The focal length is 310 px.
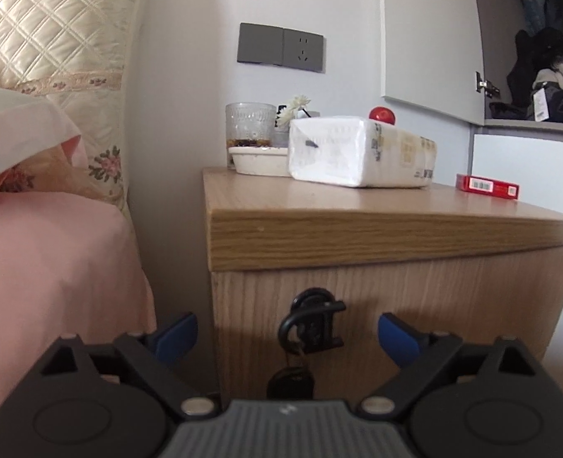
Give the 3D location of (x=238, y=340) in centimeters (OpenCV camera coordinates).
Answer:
(-2.1, 5.3, 13.8)

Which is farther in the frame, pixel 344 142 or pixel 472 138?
pixel 472 138

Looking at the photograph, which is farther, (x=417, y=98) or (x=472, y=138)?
(x=472, y=138)

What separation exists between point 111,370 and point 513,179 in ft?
2.70

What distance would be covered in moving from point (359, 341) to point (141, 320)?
0.23 meters

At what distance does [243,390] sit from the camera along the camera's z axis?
147 mm

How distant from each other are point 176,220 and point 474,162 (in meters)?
0.76

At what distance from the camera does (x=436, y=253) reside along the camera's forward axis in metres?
0.15

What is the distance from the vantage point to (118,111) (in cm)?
37.8

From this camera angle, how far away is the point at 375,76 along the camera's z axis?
59.4 cm

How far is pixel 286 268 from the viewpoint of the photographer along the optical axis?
0.13 m

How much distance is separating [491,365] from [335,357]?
101 mm

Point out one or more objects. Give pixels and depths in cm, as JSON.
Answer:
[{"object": "wooden nightstand", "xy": [376, 234], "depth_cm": 13.4}, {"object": "tissue pack", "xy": [359, 157], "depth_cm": 22.0}, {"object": "black lock", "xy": [312, 325], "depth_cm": 12.6}, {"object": "key fob", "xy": [291, 383], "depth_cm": 13.2}]

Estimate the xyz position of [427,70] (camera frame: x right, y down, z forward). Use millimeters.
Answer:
(343, -383, 600)

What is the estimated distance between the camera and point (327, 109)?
584 millimetres

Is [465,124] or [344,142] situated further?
[465,124]

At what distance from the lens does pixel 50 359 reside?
66 mm

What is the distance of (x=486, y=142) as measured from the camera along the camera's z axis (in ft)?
2.17
